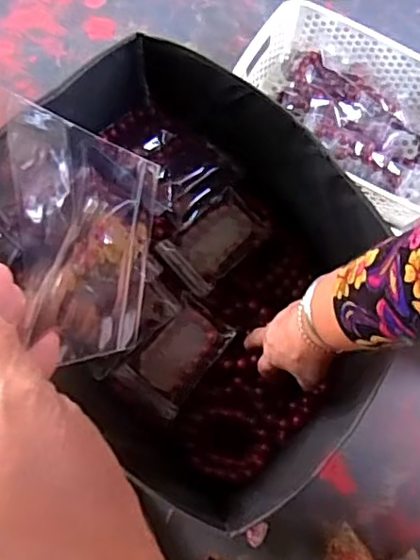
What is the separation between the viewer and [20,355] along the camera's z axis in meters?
0.19

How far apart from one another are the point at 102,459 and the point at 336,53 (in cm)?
71.0

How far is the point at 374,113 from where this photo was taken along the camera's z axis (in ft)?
2.40

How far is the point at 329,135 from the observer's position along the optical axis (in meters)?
0.72

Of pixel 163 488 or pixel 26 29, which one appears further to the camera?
pixel 26 29

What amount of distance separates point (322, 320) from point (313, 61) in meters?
0.40

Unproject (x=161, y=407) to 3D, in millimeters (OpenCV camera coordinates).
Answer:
(-49, 131, 657)

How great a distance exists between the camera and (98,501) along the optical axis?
0.17 m

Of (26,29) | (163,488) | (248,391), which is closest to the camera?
(163,488)

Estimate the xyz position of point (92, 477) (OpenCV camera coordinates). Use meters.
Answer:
(-0.031, 0.053, 0.173)

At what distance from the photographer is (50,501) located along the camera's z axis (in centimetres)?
16.2

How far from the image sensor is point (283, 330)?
1.837ft

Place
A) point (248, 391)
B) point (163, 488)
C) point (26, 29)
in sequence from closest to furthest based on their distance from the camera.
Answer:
point (163, 488) → point (248, 391) → point (26, 29)

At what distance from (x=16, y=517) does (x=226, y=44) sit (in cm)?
78.0

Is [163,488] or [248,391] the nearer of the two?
[163,488]

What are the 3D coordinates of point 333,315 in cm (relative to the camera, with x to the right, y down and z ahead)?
(10.0, 2.7, 48.0)

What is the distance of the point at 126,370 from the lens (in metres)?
0.66

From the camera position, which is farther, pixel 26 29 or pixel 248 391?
pixel 26 29

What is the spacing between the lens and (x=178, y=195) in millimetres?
693

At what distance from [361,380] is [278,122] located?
290 millimetres

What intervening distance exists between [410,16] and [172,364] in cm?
62.2

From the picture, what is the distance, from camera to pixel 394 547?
683mm

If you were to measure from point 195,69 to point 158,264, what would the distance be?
0.22 meters
